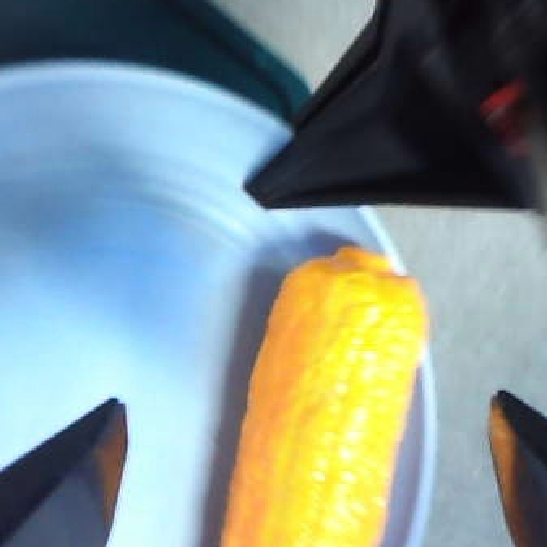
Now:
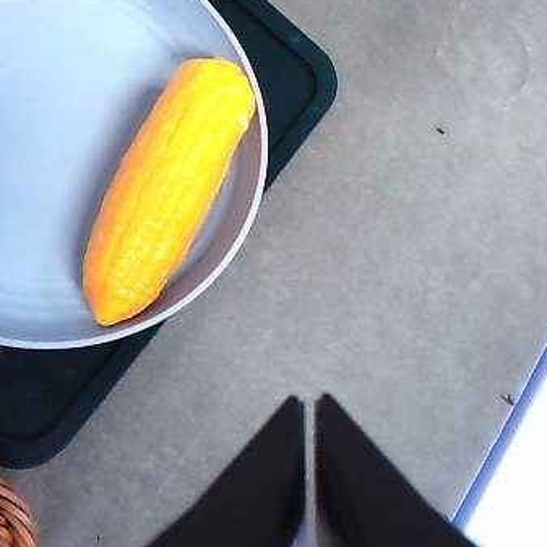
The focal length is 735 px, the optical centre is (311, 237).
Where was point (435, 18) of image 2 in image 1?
hidden
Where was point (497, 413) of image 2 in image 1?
hidden
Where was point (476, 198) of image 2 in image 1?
[485, 242]
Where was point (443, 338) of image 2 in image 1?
[456, 415]
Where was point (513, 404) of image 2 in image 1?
hidden
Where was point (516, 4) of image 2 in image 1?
hidden
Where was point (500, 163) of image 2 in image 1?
hidden
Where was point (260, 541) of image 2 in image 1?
on the gripper
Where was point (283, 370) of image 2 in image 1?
hidden
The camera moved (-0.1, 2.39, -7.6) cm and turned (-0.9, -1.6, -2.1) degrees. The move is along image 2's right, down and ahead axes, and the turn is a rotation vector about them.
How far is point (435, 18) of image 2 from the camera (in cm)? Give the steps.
Same point in image 1: hidden, so can't triangulate
Depth ≈ 46.0 cm
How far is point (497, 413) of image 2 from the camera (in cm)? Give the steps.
Same point in image 1: hidden, so can't triangulate
Depth ≈ 43.0 cm
